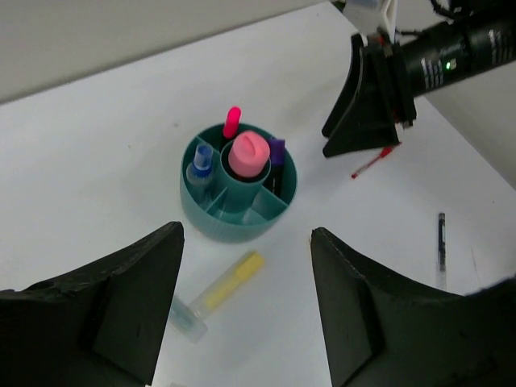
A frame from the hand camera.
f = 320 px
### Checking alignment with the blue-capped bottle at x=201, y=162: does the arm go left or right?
left

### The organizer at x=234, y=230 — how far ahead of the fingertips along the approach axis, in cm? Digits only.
13.2

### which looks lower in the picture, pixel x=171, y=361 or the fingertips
pixel x=171, y=361

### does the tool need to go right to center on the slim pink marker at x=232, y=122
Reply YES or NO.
NO

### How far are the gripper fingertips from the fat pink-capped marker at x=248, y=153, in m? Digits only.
0.203

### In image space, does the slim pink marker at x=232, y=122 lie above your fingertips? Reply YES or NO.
YES

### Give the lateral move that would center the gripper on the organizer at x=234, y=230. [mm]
24 left

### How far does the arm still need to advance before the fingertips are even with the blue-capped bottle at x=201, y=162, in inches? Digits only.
6.3

